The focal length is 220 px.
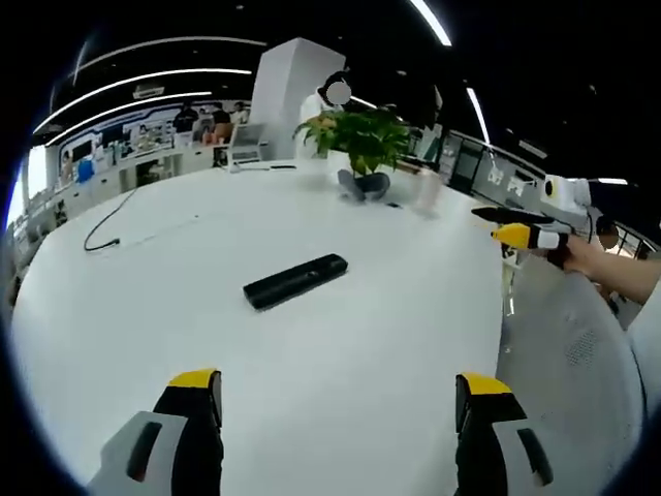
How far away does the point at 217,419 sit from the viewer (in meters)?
0.063

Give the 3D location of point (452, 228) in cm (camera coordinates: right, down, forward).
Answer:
(33.6, -11.6, 59.6)

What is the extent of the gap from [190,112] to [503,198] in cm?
665.5

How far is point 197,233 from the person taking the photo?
0.348 m

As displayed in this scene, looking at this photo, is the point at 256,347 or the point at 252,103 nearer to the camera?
the point at 256,347

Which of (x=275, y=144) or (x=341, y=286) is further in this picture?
(x=275, y=144)

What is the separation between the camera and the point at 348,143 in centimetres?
59.4

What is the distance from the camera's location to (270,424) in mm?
135

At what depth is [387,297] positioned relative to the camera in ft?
0.963

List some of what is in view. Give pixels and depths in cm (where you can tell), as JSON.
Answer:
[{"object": "remote", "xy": [295, 280], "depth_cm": 27.0}, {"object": "pot", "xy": [363, 184]}, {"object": "plant", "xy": [363, 134], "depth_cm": 57.0}]

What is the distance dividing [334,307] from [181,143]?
3383 mm

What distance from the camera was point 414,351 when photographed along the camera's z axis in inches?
8.71

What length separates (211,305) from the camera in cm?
22.3

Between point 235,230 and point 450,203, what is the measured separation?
947 mm

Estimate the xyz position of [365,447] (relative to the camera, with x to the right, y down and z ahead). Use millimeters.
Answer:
(18, 145, 130)

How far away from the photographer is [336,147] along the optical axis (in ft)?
2.024

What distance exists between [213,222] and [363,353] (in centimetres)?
38.2

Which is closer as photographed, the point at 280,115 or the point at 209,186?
the point at 209,186
